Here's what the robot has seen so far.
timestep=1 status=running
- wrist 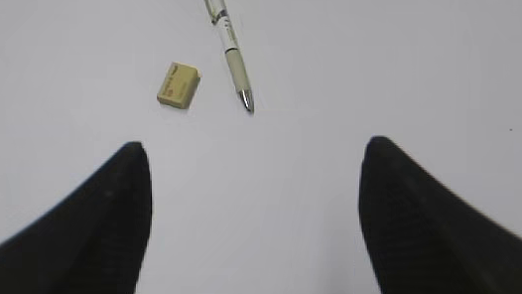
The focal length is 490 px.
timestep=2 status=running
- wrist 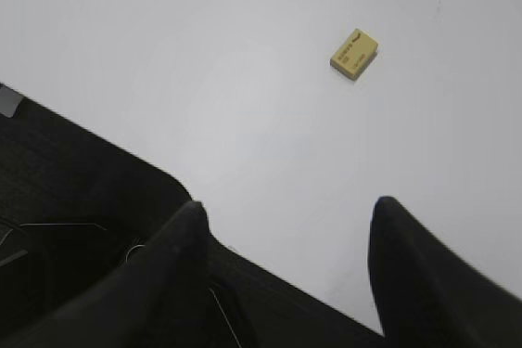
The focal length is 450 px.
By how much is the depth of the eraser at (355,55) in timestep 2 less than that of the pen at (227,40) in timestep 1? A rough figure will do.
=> 6 centimetres
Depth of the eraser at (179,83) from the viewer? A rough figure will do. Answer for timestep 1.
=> around 37 centimetres
